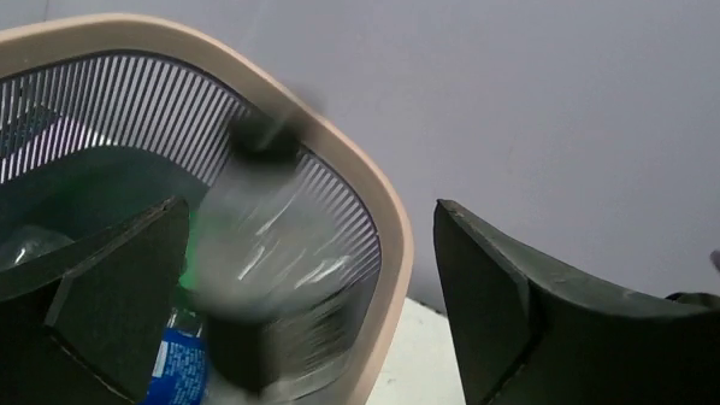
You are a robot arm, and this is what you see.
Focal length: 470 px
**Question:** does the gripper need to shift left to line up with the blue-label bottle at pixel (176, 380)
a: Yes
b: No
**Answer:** a: Yes

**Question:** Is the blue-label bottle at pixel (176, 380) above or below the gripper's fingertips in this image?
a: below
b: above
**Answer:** a: below

